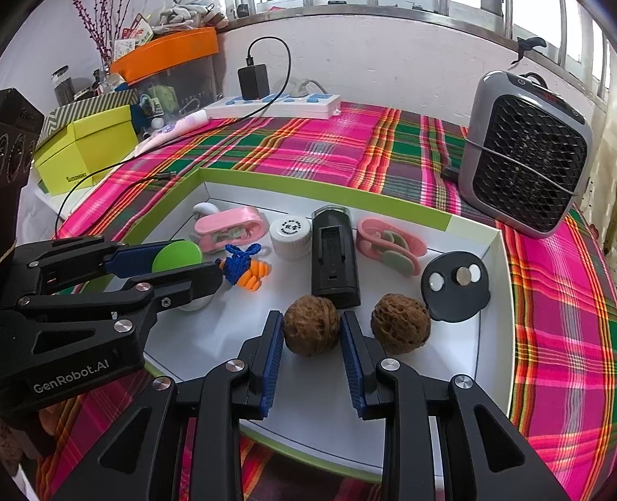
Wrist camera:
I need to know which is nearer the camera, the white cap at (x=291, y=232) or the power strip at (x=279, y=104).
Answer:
the white cap
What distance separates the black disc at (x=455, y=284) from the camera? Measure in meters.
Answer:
0.119 m
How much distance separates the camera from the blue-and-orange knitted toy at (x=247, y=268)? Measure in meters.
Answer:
0.142 m
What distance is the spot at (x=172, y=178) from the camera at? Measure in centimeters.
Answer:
25.6 cm
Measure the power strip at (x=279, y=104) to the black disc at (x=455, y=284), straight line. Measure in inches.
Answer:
14.2 in
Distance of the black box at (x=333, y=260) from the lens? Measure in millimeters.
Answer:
134 mm
